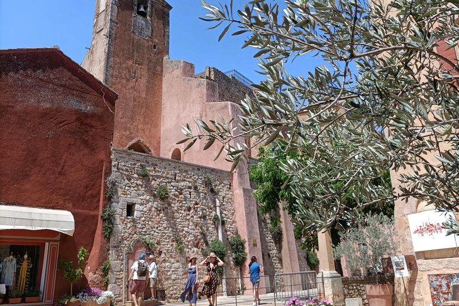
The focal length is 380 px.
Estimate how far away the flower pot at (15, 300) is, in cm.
1025.8
